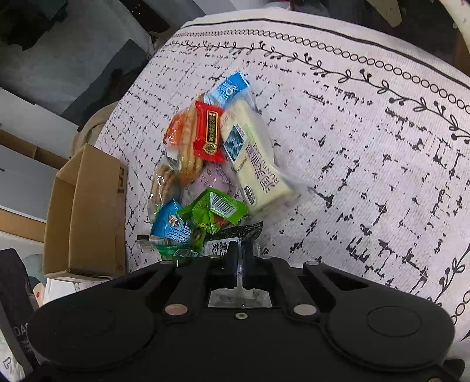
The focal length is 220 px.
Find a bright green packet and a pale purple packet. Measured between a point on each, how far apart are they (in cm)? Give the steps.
Bright green packet: pixel (213, 203), depth ≈ 17.3 cm
Pale purple packet: pixel (213, 177), depth ≈ 20.9 cm
Gap across the image ≈ 2.4 cm
Depth gap = 20.9 - 17.3 = 3.6 cm
Distance = sqrt(gap across the image^2 + depth gap^2) = sqrt(2.4^2 + 3.6^2) = 4.3 cm
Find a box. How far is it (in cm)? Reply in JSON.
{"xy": [84, 238], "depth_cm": 22.8}
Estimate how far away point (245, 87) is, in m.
0.226
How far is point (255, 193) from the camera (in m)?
0.174
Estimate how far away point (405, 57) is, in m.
0.148
